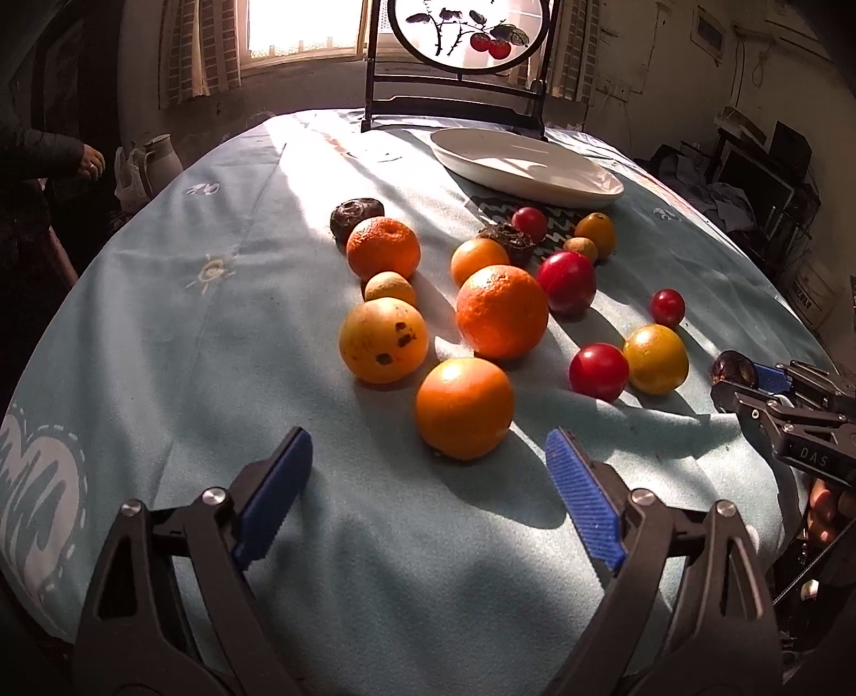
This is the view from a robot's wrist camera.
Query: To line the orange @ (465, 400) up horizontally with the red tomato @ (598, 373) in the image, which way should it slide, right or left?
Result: right
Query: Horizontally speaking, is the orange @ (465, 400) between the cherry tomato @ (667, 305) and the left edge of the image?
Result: yes
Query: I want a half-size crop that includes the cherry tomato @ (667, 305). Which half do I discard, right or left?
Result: left
